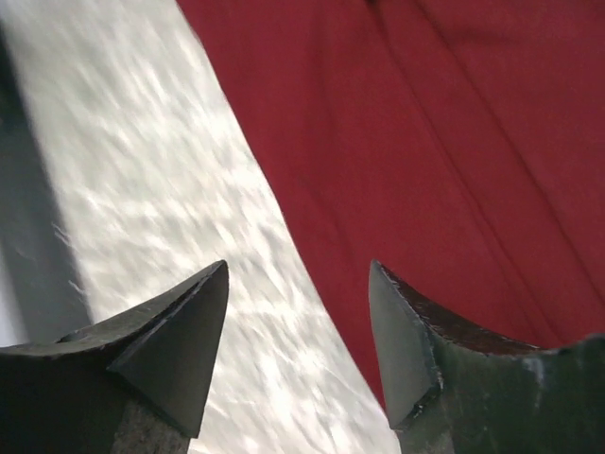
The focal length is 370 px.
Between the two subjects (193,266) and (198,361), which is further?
(193,266)

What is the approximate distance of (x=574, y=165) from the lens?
0.655 feet

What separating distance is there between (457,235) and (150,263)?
25.8 centimetres

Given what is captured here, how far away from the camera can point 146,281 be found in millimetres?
337

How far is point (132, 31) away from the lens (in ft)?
1.10

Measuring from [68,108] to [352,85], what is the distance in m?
0.30

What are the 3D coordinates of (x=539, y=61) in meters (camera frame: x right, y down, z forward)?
(0.128, -0.091, 0.205)

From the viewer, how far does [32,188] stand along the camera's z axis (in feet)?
1.29

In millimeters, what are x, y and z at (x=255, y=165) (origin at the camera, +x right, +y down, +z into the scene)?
(-42, -47, 288)

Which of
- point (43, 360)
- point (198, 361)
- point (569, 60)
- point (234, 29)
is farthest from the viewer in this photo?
point (234, 29)

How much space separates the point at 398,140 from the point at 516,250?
9.6 centimetres

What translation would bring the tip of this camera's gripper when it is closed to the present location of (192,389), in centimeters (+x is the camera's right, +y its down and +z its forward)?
(-2.9, 2.9, -4.3)

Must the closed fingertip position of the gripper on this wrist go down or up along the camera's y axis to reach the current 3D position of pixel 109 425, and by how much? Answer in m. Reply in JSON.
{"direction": "down", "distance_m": 0.018}

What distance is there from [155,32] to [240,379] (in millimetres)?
306

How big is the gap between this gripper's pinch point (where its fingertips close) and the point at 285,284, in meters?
0.14

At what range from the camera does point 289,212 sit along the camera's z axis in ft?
0.89

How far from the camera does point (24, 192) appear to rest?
1.304ft

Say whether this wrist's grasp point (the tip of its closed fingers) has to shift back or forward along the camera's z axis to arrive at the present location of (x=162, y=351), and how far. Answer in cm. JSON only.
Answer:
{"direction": "back", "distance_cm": 6.4}

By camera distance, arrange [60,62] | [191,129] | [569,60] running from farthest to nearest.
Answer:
[60,62] → [191,129] → [569,60]

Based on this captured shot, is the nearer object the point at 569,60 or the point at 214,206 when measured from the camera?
the point at 569,60

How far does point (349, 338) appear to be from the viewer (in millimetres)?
254

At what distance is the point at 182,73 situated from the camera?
0.31 meters

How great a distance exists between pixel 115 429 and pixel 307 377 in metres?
0.22

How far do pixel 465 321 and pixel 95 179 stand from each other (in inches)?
14.68

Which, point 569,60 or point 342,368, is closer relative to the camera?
point 569,60

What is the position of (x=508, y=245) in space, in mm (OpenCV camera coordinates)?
(115, 12, 215)

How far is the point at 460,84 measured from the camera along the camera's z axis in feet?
0.73
